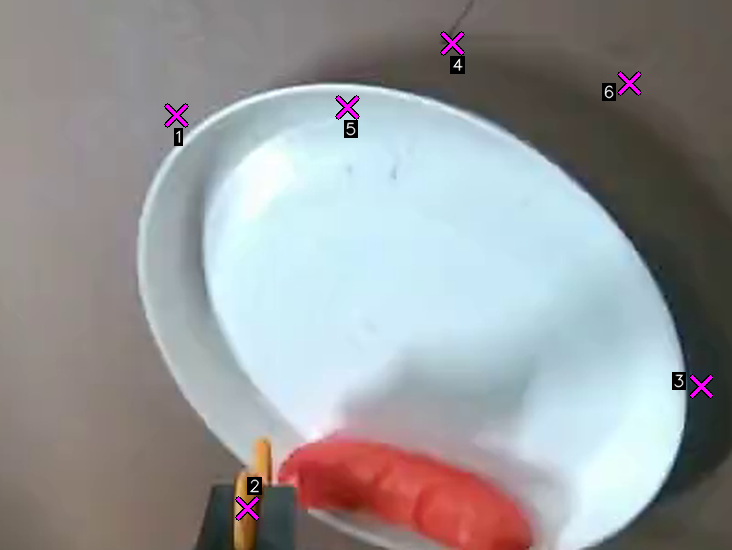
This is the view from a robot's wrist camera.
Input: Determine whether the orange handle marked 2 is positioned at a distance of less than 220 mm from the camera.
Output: Yes
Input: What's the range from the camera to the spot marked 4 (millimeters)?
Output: 190 mm
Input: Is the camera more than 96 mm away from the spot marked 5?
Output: Yes
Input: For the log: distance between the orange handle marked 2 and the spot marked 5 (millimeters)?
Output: 114 mm
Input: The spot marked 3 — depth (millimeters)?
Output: 211 mm
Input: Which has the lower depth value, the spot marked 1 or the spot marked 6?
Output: The spot marked 6
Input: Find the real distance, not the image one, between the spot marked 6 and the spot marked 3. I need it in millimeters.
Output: 90 mm
